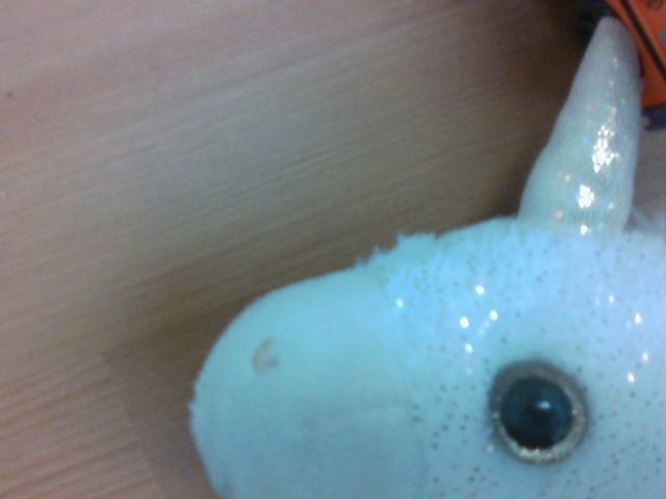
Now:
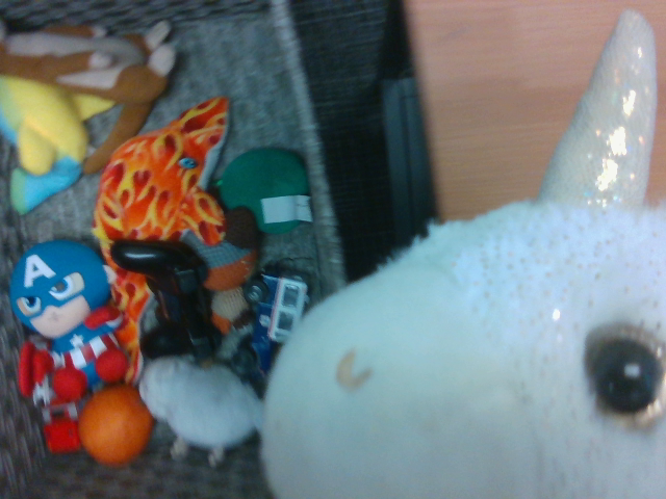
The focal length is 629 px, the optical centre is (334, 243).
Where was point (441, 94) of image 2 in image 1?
out of view
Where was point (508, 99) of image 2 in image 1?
out of view
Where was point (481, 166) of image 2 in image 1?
out of view
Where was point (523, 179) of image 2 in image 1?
out of view
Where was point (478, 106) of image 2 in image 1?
out of view
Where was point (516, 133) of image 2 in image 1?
out of view
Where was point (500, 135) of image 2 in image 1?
out of view
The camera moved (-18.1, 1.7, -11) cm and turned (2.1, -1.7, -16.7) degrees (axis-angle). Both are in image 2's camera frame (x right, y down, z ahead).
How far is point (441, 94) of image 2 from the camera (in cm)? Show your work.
In image 1: out of view, so can't triangulate
Estimated depth ≈ 27.3 cm
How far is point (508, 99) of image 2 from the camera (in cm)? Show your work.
In image 1: out of view, so can't triangulate
Estimated depth ≈ 27.1 cm
